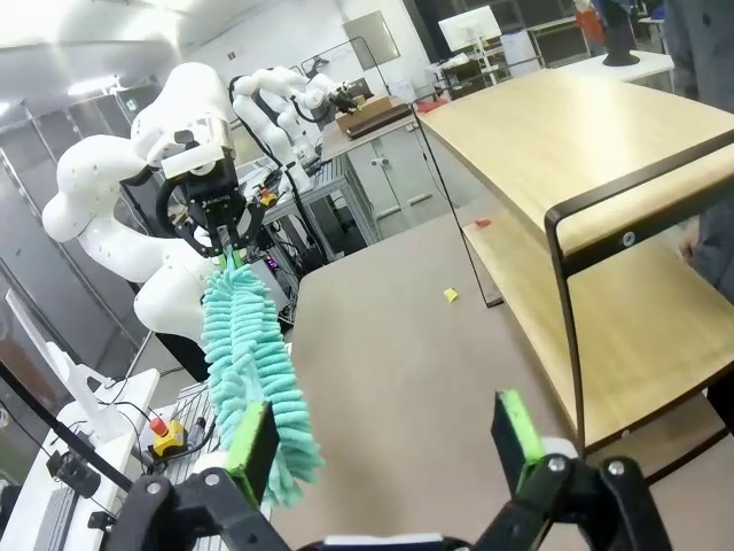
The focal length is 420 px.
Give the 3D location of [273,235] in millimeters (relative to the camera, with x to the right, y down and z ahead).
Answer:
(-562, -304, 2419)

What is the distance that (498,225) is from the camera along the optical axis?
567mm

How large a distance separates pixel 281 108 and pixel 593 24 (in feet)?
16.14

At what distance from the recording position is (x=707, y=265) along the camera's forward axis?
498 mm

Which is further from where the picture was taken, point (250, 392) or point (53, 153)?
point (53, 153)

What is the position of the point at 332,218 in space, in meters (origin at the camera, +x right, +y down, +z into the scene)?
(-0.222, -0.427, 2.568)

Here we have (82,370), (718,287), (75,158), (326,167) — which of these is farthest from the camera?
(326,167)

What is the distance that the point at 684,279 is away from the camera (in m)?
0.33

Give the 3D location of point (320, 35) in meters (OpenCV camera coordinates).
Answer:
(-0.722, -3.874, 5.529)

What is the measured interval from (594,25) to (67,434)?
677.8 centimetres

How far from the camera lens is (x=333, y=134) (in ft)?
8.54

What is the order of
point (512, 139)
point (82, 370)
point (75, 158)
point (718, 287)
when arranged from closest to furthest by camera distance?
point (512, 139) → point (718, 287) → point (75, 158) → point (82, 370)

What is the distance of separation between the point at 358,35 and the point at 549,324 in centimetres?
654.1

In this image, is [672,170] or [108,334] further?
[108,334]

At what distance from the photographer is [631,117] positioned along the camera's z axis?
0.27 m

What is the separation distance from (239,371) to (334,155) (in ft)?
6.38

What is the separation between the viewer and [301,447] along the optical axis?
0.26 m

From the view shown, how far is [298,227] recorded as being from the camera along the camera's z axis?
8.035 feet

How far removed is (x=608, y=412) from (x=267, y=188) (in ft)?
8.46

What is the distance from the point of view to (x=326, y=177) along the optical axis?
2354 mm

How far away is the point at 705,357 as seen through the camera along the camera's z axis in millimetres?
261

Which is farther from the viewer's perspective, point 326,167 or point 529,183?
point 326,167

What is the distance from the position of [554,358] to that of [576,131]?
0.20 m
